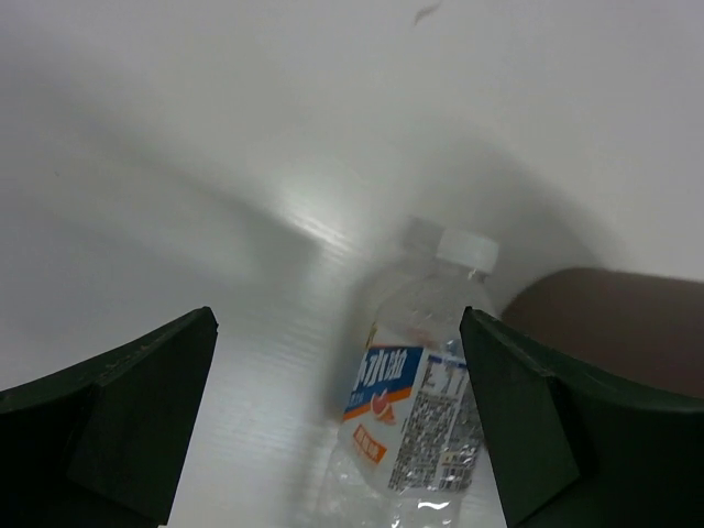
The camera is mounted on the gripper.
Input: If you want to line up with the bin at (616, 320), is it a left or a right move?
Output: right
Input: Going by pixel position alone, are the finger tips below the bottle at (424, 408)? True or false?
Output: false
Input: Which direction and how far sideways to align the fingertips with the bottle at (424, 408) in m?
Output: right by 0.038
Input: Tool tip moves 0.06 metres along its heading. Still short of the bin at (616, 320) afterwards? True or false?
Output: false
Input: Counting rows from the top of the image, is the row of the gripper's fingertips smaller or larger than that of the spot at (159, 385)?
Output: smaller
